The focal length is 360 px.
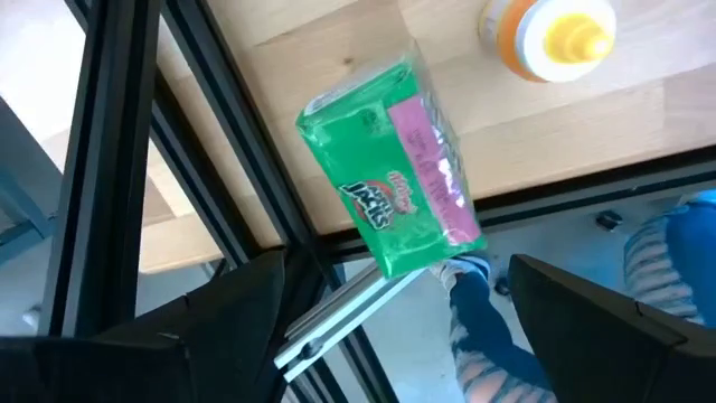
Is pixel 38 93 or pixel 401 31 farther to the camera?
pixel 38 93

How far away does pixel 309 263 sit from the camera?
0.259 m

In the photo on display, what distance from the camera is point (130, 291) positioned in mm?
132

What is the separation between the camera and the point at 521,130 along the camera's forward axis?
0.225 meters

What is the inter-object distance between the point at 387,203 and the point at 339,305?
4.70 inches

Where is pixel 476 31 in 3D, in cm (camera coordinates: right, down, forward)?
(6.5, -9.8, 20.3)

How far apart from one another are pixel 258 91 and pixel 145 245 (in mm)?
190

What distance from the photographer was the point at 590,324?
73mm

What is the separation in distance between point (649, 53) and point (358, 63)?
0.160 m

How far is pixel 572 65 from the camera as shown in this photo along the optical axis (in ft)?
0.385

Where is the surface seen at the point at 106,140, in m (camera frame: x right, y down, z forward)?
(-0.097, -0.025, 0.137)

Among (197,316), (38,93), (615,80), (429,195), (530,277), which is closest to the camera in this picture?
(197,316)

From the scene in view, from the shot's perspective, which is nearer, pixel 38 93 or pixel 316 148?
pixel 316 148

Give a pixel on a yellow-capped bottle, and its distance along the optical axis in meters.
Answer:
[549, 36], 0.113 meters

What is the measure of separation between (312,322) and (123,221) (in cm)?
12.0

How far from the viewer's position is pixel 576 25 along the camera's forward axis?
10.9cm

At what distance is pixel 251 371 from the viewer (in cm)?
8.5

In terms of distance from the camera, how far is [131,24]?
0.161 m
